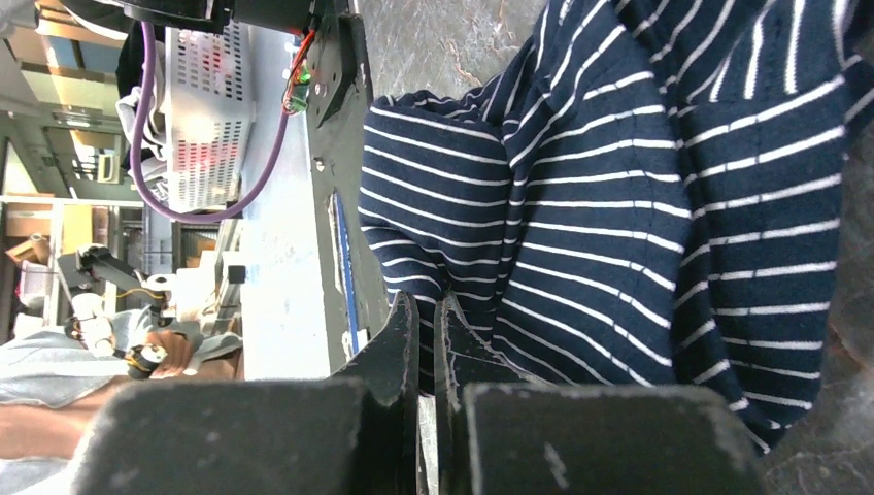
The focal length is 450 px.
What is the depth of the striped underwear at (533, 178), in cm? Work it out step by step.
Real size ≈ 12.4 cm
Endpoints: (364, 148), (839, 233)
Apparent size = √((839 - 364)² + (233 - 148)²) = 483 px
Depth = focal length · real size / apparent size = 450 · 12.4 / 483 = 11.6 cm
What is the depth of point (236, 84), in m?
0.602
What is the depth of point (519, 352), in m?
0.144
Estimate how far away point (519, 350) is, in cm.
14.4
